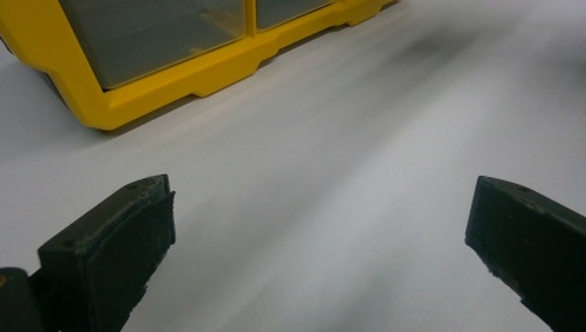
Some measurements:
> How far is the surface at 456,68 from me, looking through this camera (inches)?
Roughly 11.0 in.
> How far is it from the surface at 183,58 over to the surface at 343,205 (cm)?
Estimated: 14.5 cm.
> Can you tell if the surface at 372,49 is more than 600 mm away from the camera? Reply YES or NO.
NO.
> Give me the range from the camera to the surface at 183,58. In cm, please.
Maybe 20.4 cm.
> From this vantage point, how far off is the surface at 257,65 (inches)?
9.6 in from the camera.
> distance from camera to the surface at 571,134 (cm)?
Close to 22.2 cm.
